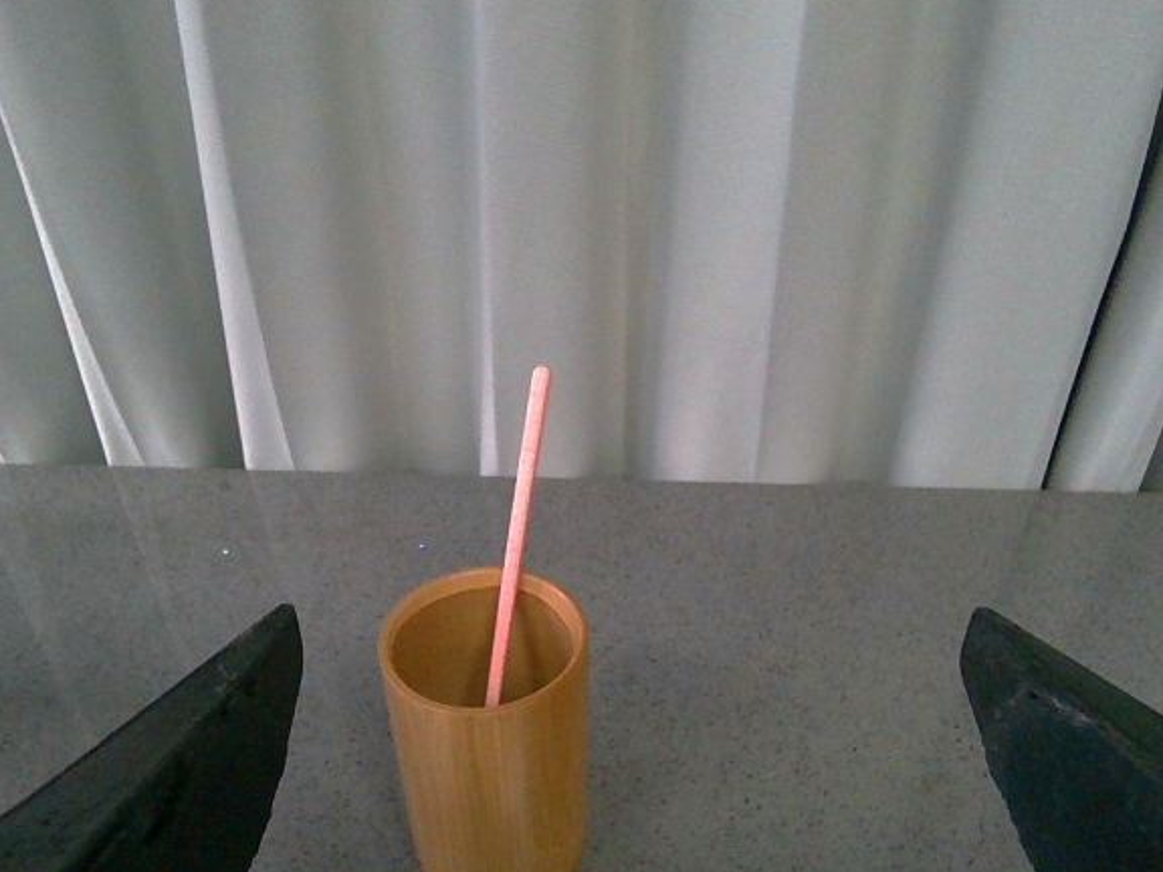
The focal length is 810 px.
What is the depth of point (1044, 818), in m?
0.085
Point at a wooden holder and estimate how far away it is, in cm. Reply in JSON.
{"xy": [485, 804], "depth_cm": 30.6}
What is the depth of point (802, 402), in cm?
61.9
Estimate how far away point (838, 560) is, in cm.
56.7
